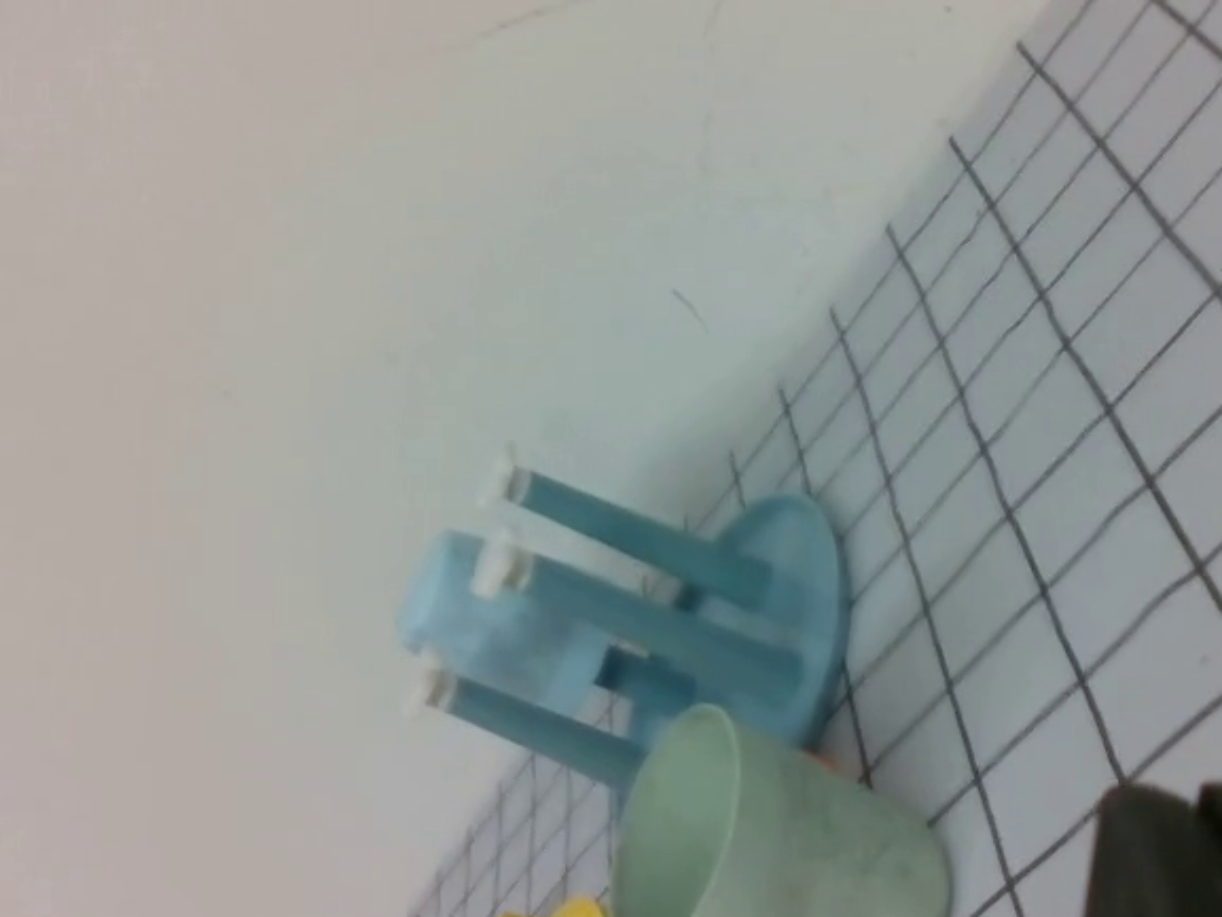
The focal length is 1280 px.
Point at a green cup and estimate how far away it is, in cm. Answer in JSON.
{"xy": [771, 856], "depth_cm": 33.8}
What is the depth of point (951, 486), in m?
0.46
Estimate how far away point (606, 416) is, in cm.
62.8
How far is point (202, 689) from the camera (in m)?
0.71
